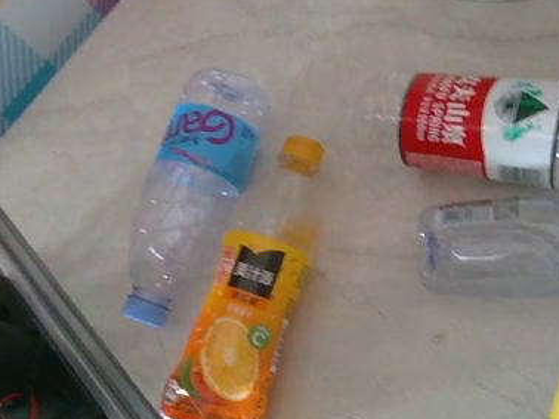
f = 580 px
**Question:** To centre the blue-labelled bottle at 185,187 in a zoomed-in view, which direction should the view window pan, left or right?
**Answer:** left

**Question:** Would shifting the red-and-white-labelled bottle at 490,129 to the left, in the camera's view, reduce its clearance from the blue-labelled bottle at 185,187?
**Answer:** yes

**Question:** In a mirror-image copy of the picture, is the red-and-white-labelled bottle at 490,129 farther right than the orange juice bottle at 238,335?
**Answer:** no

